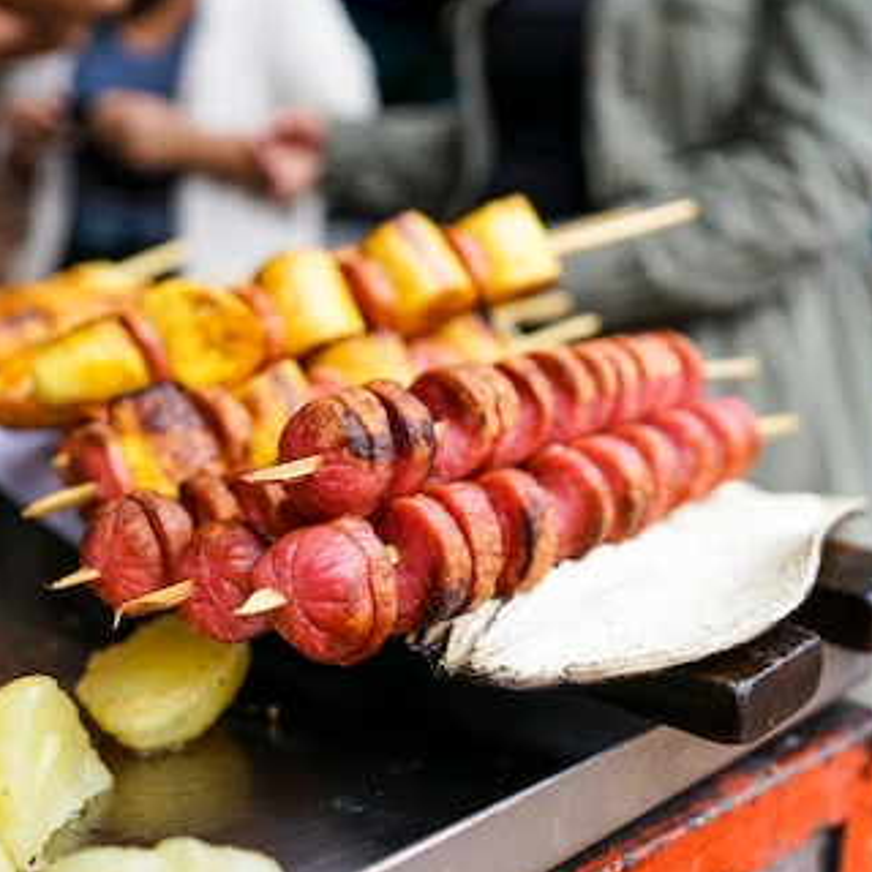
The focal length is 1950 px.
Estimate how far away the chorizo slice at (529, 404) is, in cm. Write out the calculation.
Endpoints: (524, 354), (521, 462)
Real span ≈ 3.2 cm
Apparent span = √((524 − 521)² + (462 − 354)²) = 108 px
Depth = focal length × real span ÷ apparent span = 1950 × 3.2 ÷ 108 = 57.8 cm
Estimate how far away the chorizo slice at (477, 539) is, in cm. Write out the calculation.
Endpoints: (451, 482), (489, 600)
Real span ≈ 3.3 cm
Apparent span = √((489 − 451)² + (600 − 482)²) = 124 px
Depth = focal length × real span ÷ apparent span = 1950 × 3.3 ÷ 124 = 51.9 cm
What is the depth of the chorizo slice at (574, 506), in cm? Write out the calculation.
Endpoints: (555, 444), (592, 549)
Real span ≈ 3.2 cm
Apparent span = √((592 − 555)² + (549 − 444)²) = 111 px
Depth = focal length × real span ÷ apparent span = 1950 × 3.2 ÷ 111 = 56.2 cm
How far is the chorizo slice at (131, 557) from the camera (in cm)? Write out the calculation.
Endpoints: (131, 494), (131, 601)
Real span ≈ 2.9 cm
Apparent span = 601 − 494 = 107 px
Depth = focal length × real span ÷ apparent span = 1950 × 2.9 ÷ 107 = 52.9 cm
